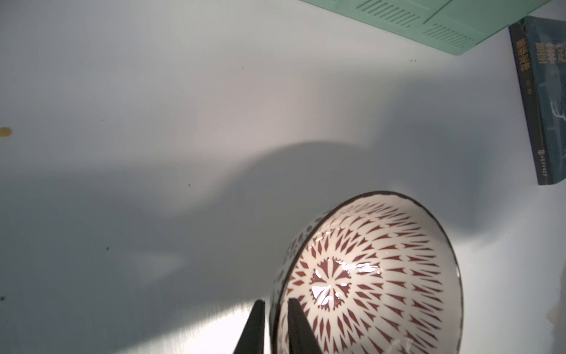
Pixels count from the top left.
Is 48 millimetres more than the distance from the fingertips to the small round patterned ceramic bowl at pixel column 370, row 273? Nope
